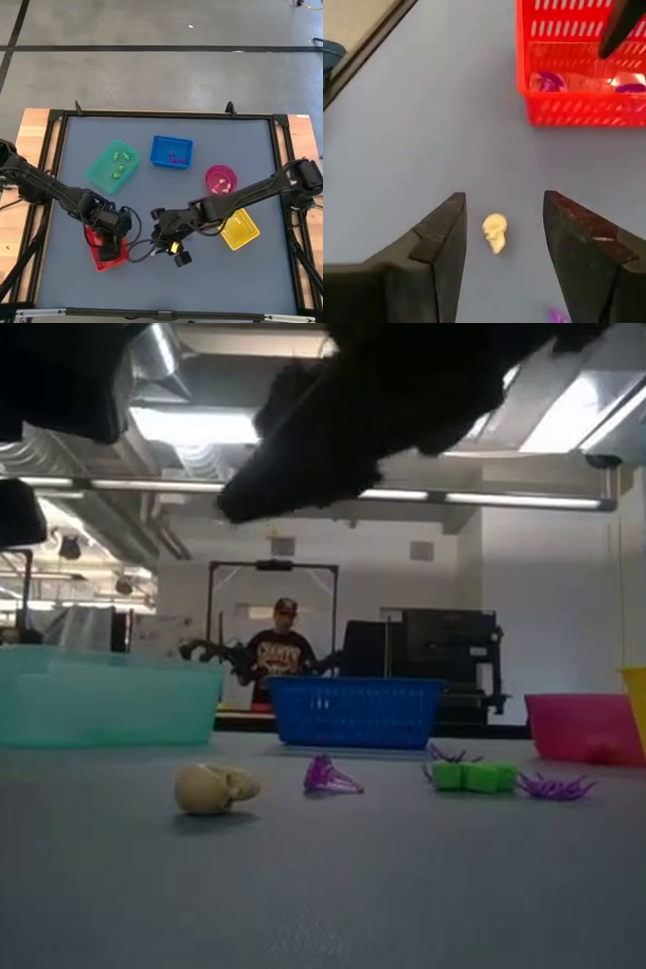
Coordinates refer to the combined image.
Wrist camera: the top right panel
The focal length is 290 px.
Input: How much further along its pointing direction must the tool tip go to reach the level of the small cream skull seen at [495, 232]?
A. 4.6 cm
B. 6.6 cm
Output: B
